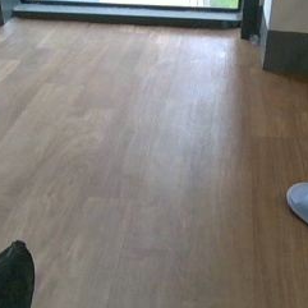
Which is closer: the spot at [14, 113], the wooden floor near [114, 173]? wooden floor near [114, 173]
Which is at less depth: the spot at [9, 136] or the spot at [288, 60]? spot at [9, 136]
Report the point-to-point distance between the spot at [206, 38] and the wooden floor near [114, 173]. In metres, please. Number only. 0.78
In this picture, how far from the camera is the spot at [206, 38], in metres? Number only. 1.61
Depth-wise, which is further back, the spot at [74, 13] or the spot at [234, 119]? spot at [74, 13]
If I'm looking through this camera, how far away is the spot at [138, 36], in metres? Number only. 1.64
